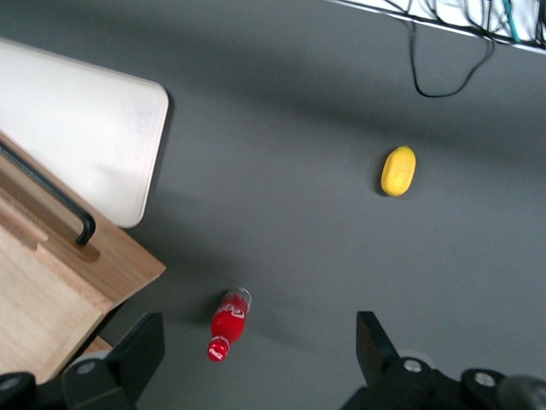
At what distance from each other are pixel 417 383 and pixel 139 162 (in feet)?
1.993

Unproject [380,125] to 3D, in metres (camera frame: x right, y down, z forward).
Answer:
(0.187, -0.145, 0.594)

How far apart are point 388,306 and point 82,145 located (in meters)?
0.652

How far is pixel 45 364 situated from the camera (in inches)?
13.64

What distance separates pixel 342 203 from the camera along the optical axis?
24.07 inches

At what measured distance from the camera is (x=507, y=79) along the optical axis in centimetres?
58.2

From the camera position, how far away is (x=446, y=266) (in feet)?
2.048

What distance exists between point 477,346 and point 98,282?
0.685 meters

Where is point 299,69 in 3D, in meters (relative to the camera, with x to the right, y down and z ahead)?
(0.039, -0.242, 0.583)

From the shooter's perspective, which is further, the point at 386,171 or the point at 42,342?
the point at 386,171

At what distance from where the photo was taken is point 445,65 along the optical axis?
1.903 feet

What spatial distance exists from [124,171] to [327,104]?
1.287ft

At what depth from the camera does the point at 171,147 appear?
23.69 inches

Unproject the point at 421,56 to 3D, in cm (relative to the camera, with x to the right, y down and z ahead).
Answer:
(25.7, -26.4, 57.8)

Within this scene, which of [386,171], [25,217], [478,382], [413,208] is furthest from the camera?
[413,208]

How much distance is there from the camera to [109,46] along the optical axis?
581 millimetres

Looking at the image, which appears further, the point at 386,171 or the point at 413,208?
the point at 413,208

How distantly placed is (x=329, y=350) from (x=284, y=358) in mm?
91

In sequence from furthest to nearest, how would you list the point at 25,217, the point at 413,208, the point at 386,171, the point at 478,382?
the point at 413,208 → the point at 386,171 → the point at 25,217 → the point at 478,382

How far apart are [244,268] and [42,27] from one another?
1.850 ft

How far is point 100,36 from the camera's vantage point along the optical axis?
579 mm

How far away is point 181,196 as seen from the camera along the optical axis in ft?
2.011

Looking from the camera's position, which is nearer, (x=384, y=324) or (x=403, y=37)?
(x=403, y=37)
